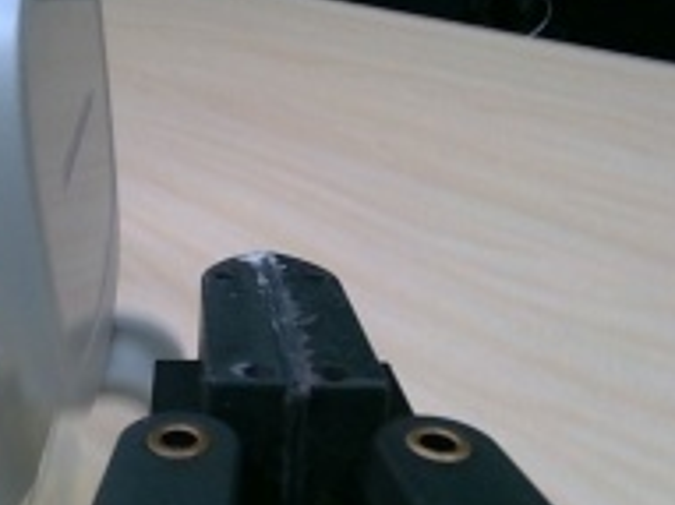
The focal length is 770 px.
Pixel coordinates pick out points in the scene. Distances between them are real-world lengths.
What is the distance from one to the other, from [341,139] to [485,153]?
0.075m

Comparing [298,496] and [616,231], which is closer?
[298,496]

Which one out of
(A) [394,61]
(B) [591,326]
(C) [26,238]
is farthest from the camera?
(A) [394,61]

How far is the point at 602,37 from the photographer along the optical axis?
1583 mm

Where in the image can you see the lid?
(26, 132)

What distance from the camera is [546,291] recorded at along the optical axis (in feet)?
1.065

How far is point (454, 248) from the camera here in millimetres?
346

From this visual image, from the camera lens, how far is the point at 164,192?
384mm

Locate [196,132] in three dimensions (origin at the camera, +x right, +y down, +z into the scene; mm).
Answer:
(-82, -70, 439)

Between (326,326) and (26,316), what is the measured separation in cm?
4.8

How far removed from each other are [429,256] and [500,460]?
0.274 metres

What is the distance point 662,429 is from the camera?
0.268 meters

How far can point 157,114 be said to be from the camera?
45.7 cm

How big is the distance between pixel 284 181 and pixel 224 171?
0.111 feet

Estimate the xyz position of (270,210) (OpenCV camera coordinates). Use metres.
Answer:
(-0.033, -0.020, 0.372)

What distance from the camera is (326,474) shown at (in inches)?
3.10

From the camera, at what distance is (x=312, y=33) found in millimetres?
565

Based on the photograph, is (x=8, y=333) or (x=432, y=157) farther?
(x=432, y=157)
